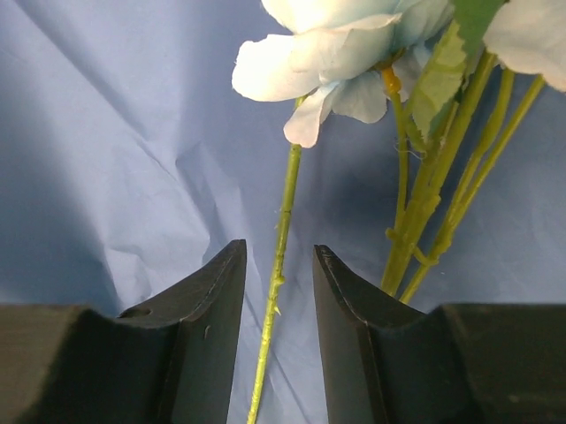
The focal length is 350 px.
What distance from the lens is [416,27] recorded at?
0.08 m

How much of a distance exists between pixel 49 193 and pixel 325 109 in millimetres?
188

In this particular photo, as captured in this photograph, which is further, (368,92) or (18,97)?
(18,97)

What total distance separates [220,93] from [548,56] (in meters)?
0.14

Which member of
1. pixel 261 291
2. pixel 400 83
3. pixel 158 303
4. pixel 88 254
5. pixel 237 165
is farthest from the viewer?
pixel 88 254

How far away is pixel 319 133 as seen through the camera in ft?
0.47

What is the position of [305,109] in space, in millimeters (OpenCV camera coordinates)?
(7, -31, 106)

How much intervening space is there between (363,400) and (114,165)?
0.20 meters

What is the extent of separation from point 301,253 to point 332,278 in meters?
0.07

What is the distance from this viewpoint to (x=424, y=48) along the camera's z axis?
9.7cm

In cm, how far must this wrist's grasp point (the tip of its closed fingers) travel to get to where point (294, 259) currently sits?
3.0

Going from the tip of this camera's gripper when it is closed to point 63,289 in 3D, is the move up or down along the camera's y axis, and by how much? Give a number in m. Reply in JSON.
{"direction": "down", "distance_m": 0.033}

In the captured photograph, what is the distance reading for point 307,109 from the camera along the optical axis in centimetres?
10.5

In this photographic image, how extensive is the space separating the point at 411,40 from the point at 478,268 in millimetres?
79

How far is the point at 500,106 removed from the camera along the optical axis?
0.325 feet

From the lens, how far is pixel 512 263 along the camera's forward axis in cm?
11.2

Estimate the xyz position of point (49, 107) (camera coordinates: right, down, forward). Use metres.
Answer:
(-0.135, -0.060, 0.197)

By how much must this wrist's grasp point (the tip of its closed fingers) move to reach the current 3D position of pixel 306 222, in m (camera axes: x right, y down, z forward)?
(0.013, -0.013, 0.016)

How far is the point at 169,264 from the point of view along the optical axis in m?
0.24

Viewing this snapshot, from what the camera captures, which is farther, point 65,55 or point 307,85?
point 65,55

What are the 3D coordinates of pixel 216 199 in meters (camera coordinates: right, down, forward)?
(-0.040, -0.007, 0.204)

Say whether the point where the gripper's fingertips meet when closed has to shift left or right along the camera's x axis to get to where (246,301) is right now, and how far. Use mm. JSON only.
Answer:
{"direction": "left", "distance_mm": 21}

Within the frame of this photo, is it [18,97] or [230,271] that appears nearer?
[230,271]

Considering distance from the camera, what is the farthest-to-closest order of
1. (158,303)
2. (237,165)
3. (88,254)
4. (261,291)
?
(88,254), (261,291), (237,165), (158,303)

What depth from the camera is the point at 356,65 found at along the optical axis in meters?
0.09

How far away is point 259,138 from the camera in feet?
0.55

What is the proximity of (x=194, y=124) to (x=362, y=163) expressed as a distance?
100mm
